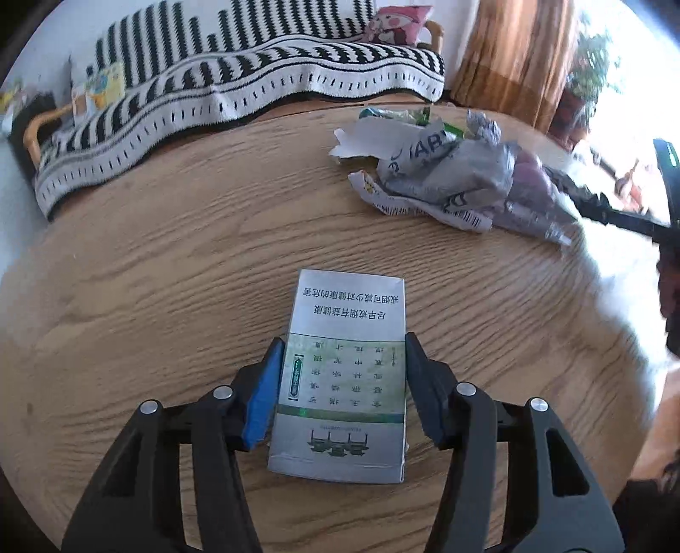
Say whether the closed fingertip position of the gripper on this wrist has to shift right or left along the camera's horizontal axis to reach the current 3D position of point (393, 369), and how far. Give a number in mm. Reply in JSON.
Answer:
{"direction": "right", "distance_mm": 23}

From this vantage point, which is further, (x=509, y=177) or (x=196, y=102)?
(x=196, y=102)

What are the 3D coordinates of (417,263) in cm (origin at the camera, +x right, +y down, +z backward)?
(4.9, -0.8, -16.3)

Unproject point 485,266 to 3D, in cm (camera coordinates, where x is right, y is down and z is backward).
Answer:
(10.0, -0.6, -16.4)

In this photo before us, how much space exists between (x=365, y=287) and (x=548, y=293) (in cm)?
14.5

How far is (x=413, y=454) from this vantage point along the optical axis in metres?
0.099

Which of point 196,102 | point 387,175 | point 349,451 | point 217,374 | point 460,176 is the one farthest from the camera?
point 196,102

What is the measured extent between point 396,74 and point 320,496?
107.1 centimetres

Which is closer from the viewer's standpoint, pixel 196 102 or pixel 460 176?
pixel 460 176

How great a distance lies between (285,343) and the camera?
0.119m

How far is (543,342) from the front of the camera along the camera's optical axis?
13.0 cm

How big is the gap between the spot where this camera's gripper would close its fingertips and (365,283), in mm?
34

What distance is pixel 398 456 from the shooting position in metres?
0.087

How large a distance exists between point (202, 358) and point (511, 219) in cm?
25.1

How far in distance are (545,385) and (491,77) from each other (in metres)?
2.264

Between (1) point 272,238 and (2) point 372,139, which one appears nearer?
(1) point 272,238

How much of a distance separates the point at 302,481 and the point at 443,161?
0.666ft

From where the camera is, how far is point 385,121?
210 millimetres

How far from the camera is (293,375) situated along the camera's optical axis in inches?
4.24

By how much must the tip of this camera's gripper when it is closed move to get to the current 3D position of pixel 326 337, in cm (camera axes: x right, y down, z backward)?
(-0.7, -0.7, 1.3)

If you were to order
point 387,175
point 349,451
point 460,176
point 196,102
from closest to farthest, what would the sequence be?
1. point 349,451
2. point 460,176
3. point 387,175
4. point 196,102

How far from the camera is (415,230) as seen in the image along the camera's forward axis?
0.179 metres

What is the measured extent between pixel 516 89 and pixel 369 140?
2081 millimetres

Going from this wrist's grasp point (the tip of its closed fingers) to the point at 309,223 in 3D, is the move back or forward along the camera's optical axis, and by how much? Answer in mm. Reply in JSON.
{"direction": "forward", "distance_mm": 49}

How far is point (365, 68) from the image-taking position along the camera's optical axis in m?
0.674

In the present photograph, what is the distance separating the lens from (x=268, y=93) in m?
0.626

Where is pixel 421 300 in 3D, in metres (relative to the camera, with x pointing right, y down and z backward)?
(0.047, 0.014, -0.147)
